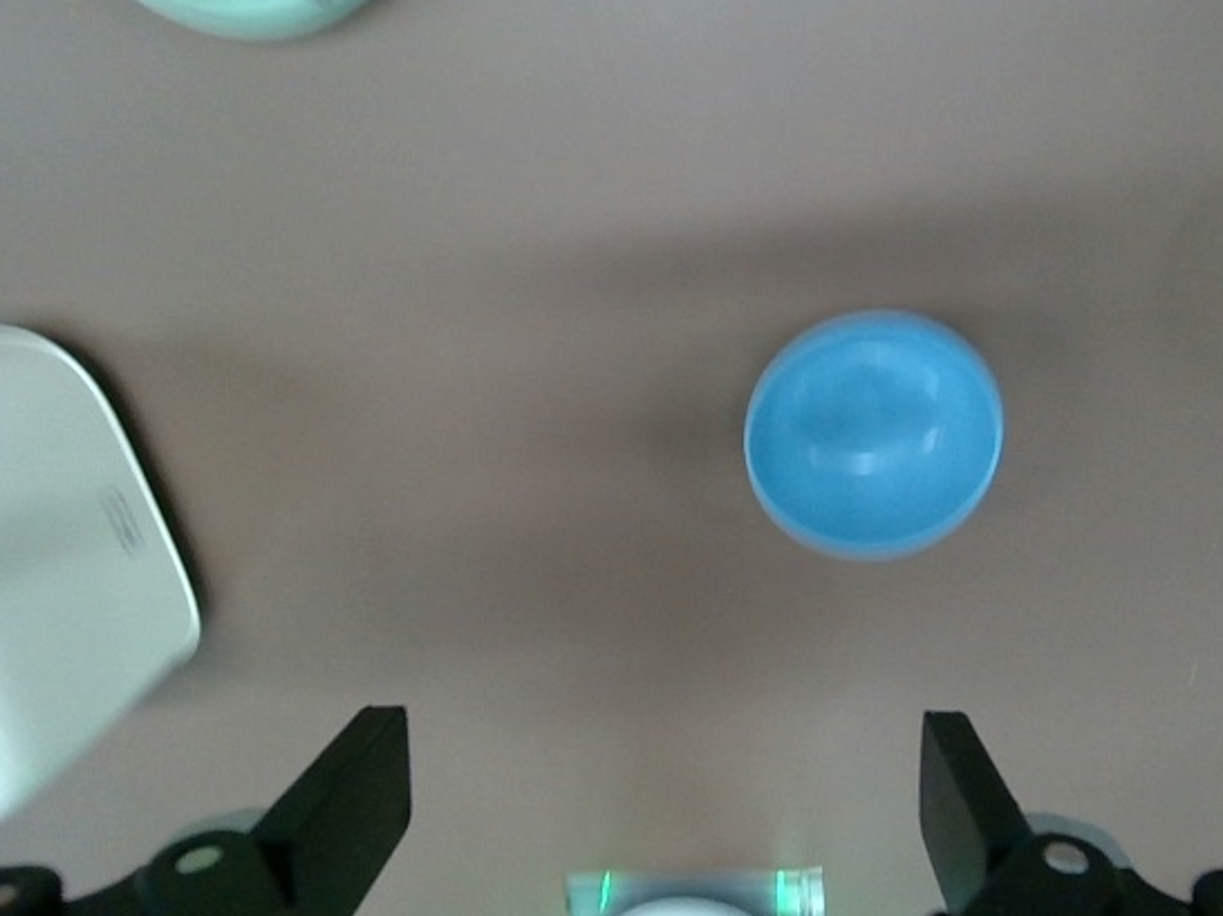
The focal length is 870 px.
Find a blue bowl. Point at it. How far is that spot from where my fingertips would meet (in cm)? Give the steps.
Where the fingertips would meet: pixel (669, 729), depth ≈ 16.4 cm
Blue bowl: pixel (874, 419), depth ≈ 49.3 cm
Ahead = object depth - fingertip depth = 49.3 - 16.4 = 32.9 cm
Right of the fingertips ≈ 9.6 cm
Down from the fingertips ≈ -5.2 cm
Distance = √(ahead² + right² + down²) = √(32.9² + 9.6² + (-5.2)²) = 34.7 cm
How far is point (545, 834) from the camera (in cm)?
63.6
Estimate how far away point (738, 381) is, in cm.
50.0
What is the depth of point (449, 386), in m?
0.508
